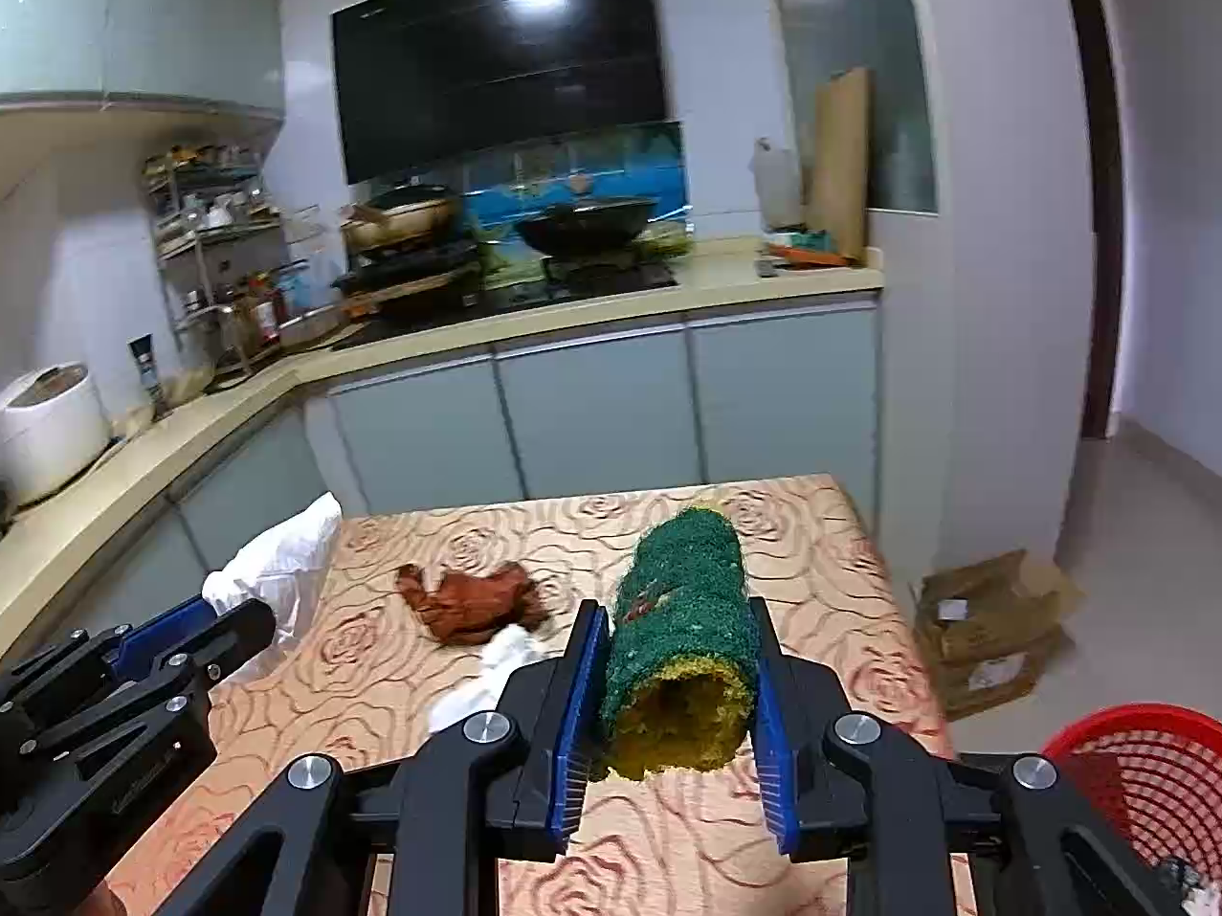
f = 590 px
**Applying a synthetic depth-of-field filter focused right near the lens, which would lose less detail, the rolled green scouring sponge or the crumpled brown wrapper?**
The rolled green scouring sponge

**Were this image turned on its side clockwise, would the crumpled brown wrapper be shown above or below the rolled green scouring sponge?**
Above

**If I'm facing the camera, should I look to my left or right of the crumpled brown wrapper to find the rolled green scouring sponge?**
Left

